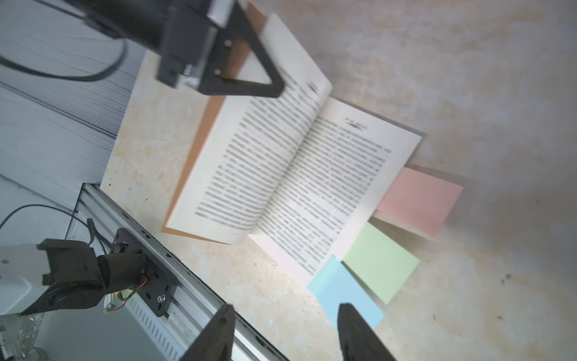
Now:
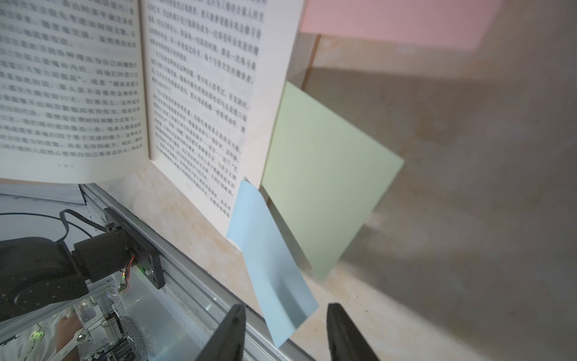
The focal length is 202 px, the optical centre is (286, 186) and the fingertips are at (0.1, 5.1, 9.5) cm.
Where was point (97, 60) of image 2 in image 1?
[254, 180]
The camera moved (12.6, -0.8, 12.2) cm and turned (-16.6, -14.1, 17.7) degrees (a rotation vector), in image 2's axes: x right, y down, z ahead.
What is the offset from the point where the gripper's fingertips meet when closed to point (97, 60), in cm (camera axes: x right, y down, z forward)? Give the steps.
In image 1: (254, 180)
Lens distortion: small
With the camera's turn undone = (254, 180) rotated by (16.6, 14.1, -17.7) degrees = (294, 123)
Disparity in x = 294 - 97 = 197 px
Pixels from centre = 294 - 286 = 8 px
Depth = (focal length × move right - pixels from centre × move ahead) / disparity = (202 × 12.6 - 8 × 12.2) / 197 = (2545.2 - 97.6) / 197 = 2447.6 / 197 = 12.4 cm
Right of the camera ≈ -11.6 cm
Down from the camera ≈ -7.2 cm
Offset = (right, down, depth) - fingertips = (-11.6, -7.2, 12.4) - (0.1, 5.1, 9.5) = (-11.7, -12.3, 2.9) cm
Would the fingertips close on that exact spot? no
